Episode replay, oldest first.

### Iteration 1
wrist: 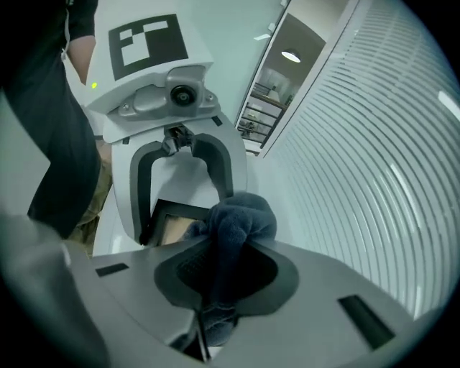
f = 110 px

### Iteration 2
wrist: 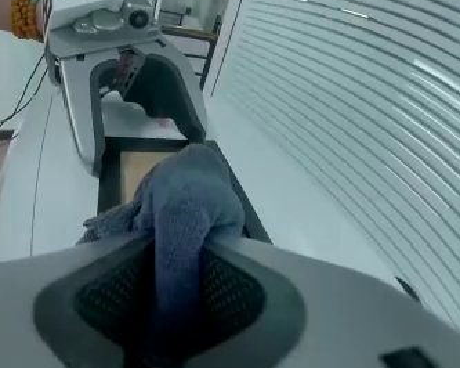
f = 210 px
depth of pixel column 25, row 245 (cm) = 9
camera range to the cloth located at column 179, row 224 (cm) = 10
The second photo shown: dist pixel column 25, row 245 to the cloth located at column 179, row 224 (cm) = 10
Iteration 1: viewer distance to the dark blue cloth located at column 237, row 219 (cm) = 10
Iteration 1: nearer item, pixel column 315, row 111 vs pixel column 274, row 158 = pixel column 315, row 111
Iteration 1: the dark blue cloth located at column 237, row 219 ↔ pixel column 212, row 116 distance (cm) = 10
